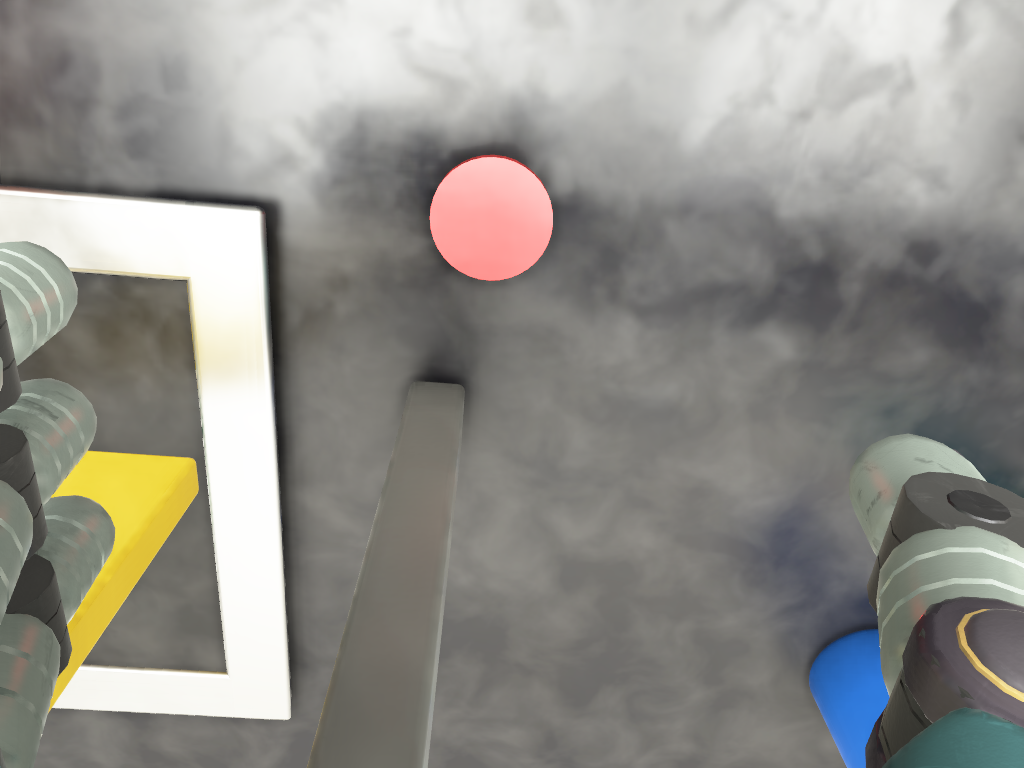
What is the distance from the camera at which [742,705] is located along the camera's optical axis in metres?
0.508

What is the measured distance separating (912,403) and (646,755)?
1.018ft

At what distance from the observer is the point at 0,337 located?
149mm

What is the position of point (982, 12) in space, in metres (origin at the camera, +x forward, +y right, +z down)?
(0.327, 0.210, -0.166)

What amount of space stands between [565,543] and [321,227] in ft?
0.763

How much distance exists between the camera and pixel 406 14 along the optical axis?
325 millimetres

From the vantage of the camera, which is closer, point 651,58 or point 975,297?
point 651,58

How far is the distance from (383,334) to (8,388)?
0.790 ft

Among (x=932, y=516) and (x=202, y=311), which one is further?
(x=202, y=311)

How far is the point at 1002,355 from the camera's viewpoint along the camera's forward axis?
398mm

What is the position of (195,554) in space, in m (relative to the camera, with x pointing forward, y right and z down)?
(0.430, -0.186, 0.100)

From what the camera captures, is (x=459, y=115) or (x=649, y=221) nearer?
(x=459, y=115)

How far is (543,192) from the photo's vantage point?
351 millimetres

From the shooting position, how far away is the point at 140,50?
1.083 ft

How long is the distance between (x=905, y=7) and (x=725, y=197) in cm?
10.9

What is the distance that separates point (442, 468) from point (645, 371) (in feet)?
0.454

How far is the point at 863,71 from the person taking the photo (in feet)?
1.106

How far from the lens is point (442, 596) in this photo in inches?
9.93

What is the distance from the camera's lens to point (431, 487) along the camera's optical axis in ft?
0.999

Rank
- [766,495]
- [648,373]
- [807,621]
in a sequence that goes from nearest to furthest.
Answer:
[648,373] < [766,495] < [807,621]

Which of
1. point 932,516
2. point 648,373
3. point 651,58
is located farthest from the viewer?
point 648,373

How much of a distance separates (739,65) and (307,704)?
471mm

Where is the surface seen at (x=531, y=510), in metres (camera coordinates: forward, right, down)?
(0.437, 0.012, 0.076)
